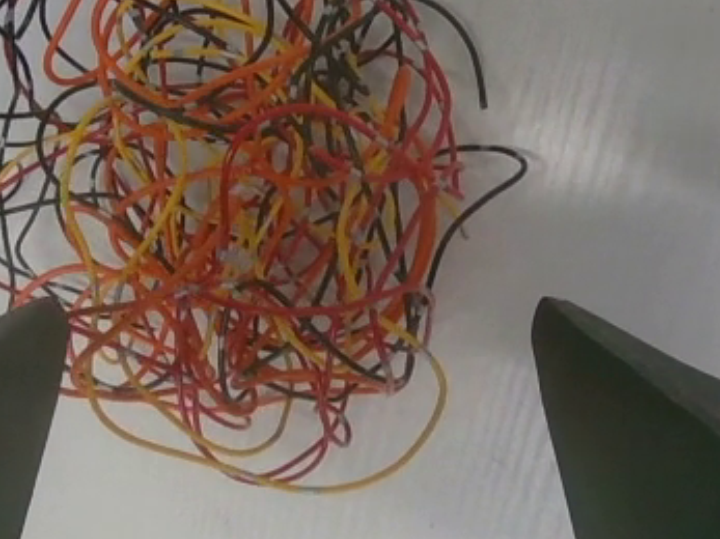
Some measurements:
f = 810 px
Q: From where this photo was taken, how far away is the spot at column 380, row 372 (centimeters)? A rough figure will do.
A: Around 21 centimeters.
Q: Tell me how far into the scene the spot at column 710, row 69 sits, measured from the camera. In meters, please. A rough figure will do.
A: Estimated at 0.18 meters.
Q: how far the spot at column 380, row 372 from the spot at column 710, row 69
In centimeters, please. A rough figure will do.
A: Looks like 10 centimeters.
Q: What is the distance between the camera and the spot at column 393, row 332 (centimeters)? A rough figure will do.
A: Maybe 20 centimeters.
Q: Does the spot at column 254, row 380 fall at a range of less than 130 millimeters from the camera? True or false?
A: false
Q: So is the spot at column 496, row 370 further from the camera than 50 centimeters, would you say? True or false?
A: false
